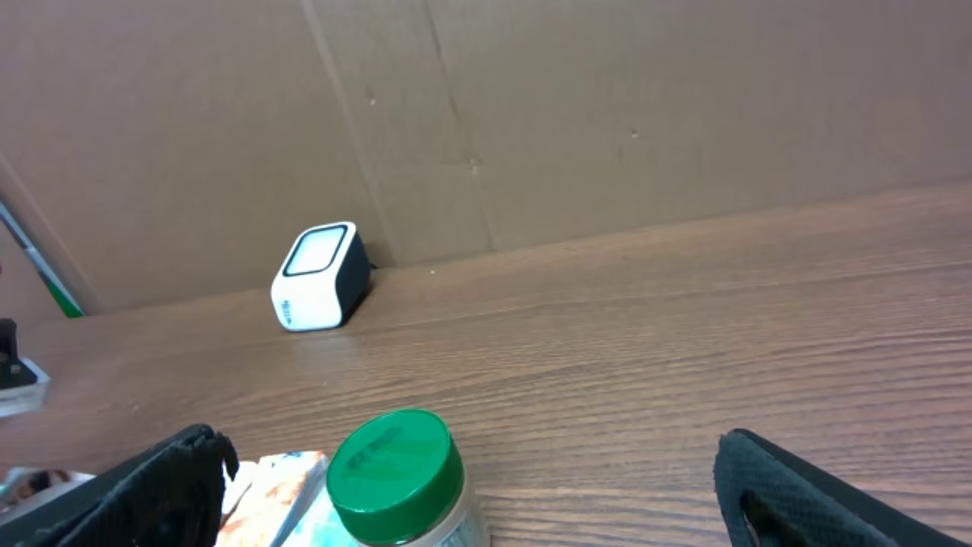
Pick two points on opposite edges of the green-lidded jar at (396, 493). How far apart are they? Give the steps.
Physical size ≈ 6.1 cm
Edge pixels: (339, 514), (463, 470)
Size in the image = √((463 − 339)² + (514 − 470)²) = 132 px
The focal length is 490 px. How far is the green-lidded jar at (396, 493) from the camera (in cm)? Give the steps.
Depth = focal length × physical size / size in the image = 490 × 6.1 / 132 = 22.6 cm
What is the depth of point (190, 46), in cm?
62.6
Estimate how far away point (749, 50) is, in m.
0.496
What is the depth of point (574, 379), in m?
0.392
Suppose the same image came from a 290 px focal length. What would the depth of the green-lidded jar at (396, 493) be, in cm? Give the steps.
Depth = focal length × physical size / size in the image = 290 × 6.1 / 132 = 13.4 cm
